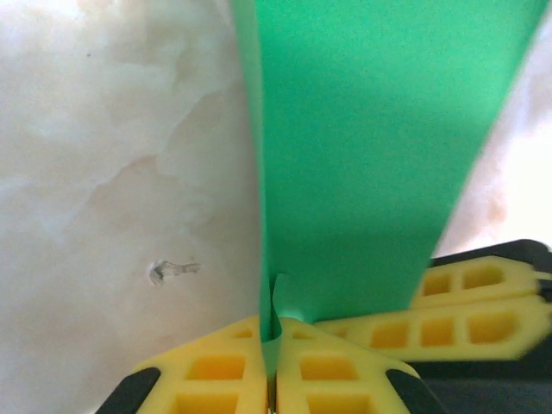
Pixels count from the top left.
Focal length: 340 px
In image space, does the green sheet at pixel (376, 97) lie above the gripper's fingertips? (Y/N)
Y.

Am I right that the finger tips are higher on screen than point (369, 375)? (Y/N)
Y.

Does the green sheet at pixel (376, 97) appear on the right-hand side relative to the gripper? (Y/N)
Y.

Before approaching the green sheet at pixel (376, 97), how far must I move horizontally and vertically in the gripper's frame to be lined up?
Right 24 mm and up 61 mm.

